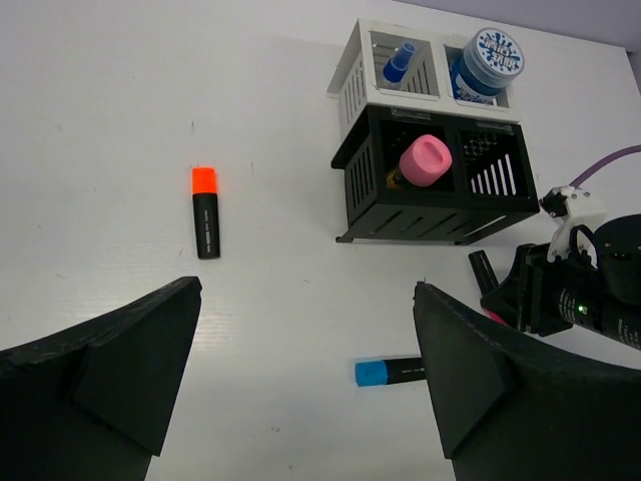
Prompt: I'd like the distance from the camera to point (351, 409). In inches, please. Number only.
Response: 16.9

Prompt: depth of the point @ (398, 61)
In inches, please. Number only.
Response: 16.0

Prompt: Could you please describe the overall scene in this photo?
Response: A white tabletop is seen from above, with a few dark-bodied markers lying on it and a white and black organizer holding several items. Two dark gripper fingers reach in from the bottom of the view. At the right, another robot arm or gripper is over the table near one of the markers.

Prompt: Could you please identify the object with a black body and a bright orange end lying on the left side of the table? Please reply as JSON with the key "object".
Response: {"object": "marker"}

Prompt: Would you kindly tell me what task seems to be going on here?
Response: Robot grippers seem to be picking up markers from the table, perhaps to tidy them away.

